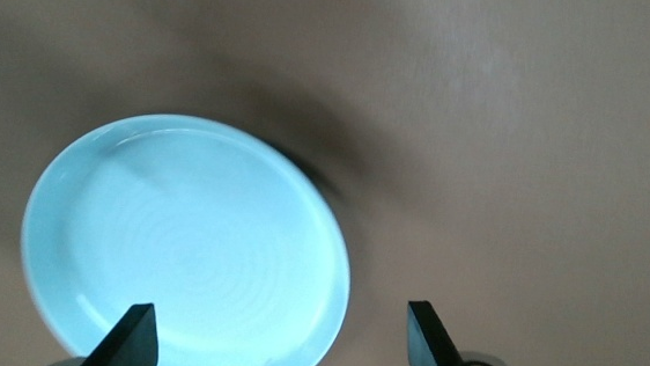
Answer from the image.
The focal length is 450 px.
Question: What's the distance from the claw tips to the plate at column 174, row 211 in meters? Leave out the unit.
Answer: 0.113

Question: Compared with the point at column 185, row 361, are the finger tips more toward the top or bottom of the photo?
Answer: top

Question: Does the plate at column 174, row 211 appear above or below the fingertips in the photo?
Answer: above

